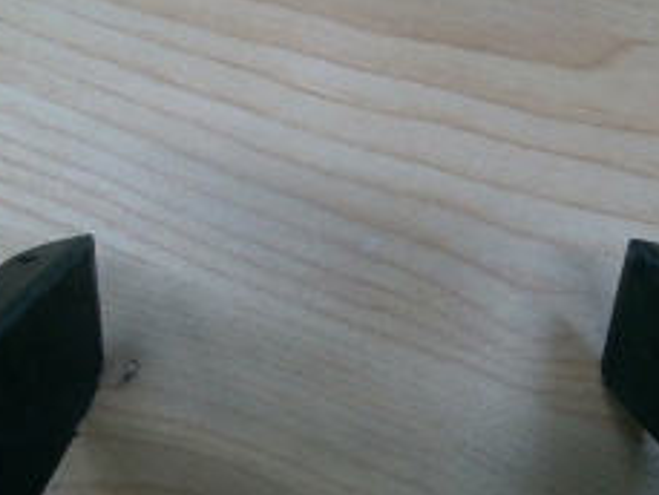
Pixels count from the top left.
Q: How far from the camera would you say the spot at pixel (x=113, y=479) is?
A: I'd estimate 3.7 inches.
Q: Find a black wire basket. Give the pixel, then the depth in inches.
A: I don't see any black wire basket in this image.
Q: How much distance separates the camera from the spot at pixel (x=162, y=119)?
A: I'd estimate 4.9 inches.
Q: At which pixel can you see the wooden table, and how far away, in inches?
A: (x=372, y=73), 5.1 inches
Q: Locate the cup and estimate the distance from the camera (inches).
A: This photo doesn't show any cup.
